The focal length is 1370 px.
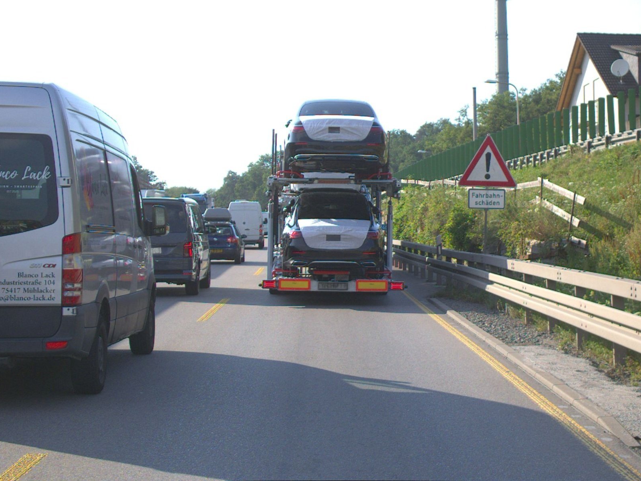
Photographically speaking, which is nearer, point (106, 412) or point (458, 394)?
point (106, 412)

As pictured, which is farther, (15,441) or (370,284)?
(370,284)

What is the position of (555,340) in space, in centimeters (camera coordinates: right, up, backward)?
(295, -124, -1722)

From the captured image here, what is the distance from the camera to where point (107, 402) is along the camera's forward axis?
451 inches

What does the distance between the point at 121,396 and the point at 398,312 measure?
1126 cm

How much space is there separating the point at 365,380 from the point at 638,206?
1749 centimetres

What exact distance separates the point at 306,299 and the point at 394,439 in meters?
16.8

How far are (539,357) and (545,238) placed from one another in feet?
53.5

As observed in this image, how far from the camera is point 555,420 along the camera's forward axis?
10.6 metres

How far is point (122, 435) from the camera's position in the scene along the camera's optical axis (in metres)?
9.80

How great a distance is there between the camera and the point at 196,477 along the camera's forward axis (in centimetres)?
829

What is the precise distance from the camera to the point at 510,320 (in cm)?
2033

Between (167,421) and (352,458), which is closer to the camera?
(352,458)

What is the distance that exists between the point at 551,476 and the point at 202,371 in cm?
611

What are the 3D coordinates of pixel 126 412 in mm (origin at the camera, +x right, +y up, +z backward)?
(-1550, -1362, -10998)

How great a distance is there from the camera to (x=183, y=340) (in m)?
17.4

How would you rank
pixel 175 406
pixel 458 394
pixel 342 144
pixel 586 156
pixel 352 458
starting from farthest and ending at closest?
pixel 586 156 > pixel 342 144 > pixel 458 394 > pixel 175 406 > pixel 352 458

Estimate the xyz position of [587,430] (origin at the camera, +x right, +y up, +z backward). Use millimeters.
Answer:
(1956, -1383, -10041)

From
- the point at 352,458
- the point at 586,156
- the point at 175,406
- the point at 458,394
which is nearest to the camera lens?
the point at 352,458

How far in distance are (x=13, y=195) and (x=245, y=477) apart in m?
3.32

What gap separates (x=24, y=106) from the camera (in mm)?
10386

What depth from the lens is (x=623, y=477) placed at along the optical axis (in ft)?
27.0

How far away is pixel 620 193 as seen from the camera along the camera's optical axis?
31.0 m
